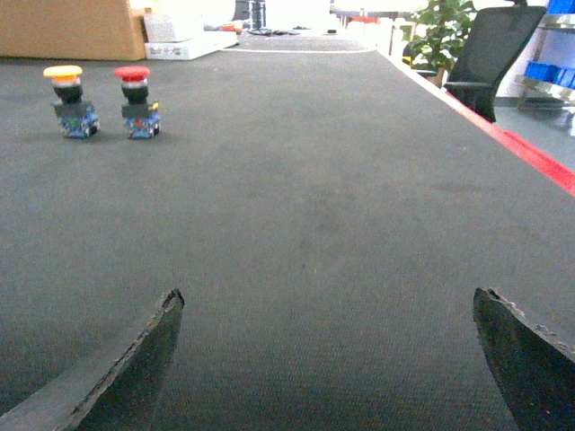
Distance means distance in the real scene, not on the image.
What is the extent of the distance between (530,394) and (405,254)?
174 millimetres

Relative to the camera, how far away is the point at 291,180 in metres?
0.345

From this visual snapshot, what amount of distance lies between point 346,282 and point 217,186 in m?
0.164

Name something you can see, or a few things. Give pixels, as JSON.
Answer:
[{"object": "office chair", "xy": [489, 55]}, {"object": "potted plant", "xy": [440, 31]}]

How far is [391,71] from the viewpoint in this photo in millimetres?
961

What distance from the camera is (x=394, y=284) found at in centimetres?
22.7

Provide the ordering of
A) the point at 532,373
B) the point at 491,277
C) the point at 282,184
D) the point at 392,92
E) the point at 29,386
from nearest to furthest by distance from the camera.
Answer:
the point at 532,373
the point at 29,386
the point at 491,277
the point at 282,184
the point at 392,92

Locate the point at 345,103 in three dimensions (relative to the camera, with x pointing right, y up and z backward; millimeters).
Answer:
(90, 211, -637)

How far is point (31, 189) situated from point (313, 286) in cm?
27.7

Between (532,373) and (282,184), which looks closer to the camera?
(532,373)

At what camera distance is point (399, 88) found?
75.9 centimetres

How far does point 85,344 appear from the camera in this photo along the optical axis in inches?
7.53

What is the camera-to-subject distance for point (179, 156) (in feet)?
1.293

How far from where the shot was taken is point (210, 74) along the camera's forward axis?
862 millimetres

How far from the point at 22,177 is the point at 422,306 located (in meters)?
0.375

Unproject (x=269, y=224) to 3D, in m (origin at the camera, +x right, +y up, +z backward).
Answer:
(-0.019, -0.001, -0.280)

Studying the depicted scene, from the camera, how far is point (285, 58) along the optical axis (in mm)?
1160

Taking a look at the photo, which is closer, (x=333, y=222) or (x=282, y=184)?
(x=333, y=222)
